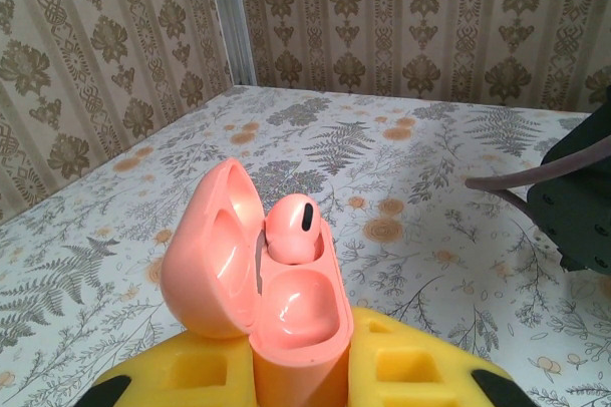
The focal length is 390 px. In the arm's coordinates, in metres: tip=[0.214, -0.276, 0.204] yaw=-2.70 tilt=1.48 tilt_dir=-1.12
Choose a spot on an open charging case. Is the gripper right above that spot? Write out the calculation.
Open charging case: pixel (295, 311)
Spot straight below the gripper: (300, 328)
Offset right in the picture ≈ 0.000 m
Offset up in the picture ≈ -0.002 m
Picture right, in the arm's axes = (cos(yaw), sin(yaw)) = (cos(-2.70), sin(-2.70)) = (-0.904, -0.427)
Picture up, in the arm's axes = (-sin(yaw), cos(yaw)) = (0.427, -0.904)
Move = offset right · picture right + offset up · picture up = 0.000 · (-0.904, -0.427) + (-0.002) · (0.427, -0.904) = (-0.001, 0.002) m
Target = tip + move = (0.214, -0.276) + (-0.001, 0.002) = (0.213, -0.274) m
Distance to move = √((-0.001)² + 0.002²) = 0.002 m
Lined up (within 0.02 m)? 0.002 < 0.02, so yes
